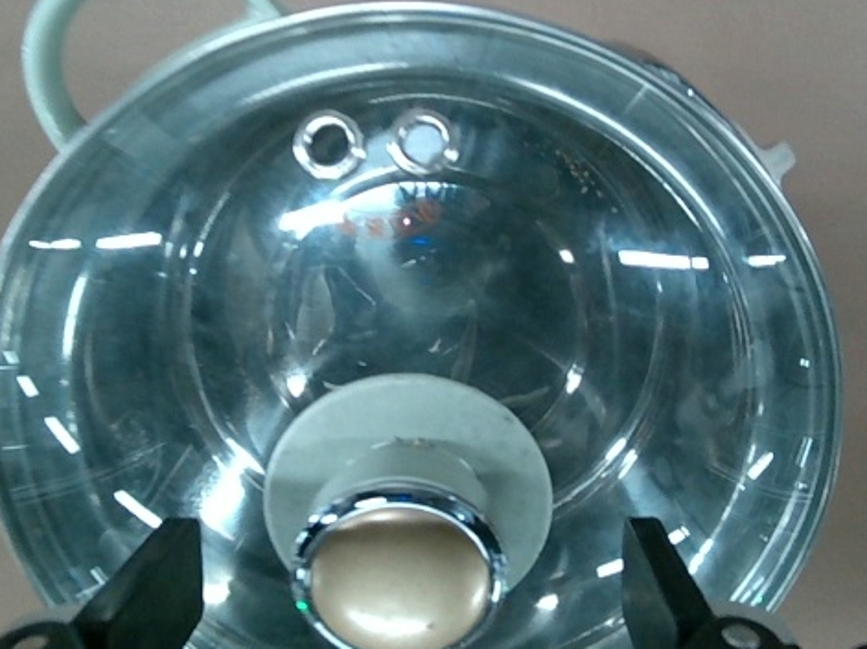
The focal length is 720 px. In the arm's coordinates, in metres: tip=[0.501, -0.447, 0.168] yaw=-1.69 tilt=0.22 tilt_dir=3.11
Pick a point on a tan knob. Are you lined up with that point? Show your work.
Tan knob: at (402, 581)
Going straight down, the gripper lands at: (413, 532)
Offset right in the picture ≈ -0.001 m
Offset up in the picture ≈ 0.004 m
Picture right, in the arm's axes = (cos(yaw), sin(yaw)) = (cos(-1.69), sin(-1.69)) = (-0.119, -0.993)
Picture up, in the arm's axes = (-sin(yaw), cos(yaw)) = (0.993, -0.119)
Move = offset right × picture right + offset up × picture up = -0.001 × (-0.119, -0.993) + 0.004 × (0.993, -0.119) = (0.004, 0.001) m
Goal = tip + move = (0.501, -0.447) + (0.004, 0.001) = (0.505, -0.446) m
Length of the move = √(0.004² + 0.001²) = 0.004 m
Lined up (within 0.02 m)? 0.004 < 0.02, so yes
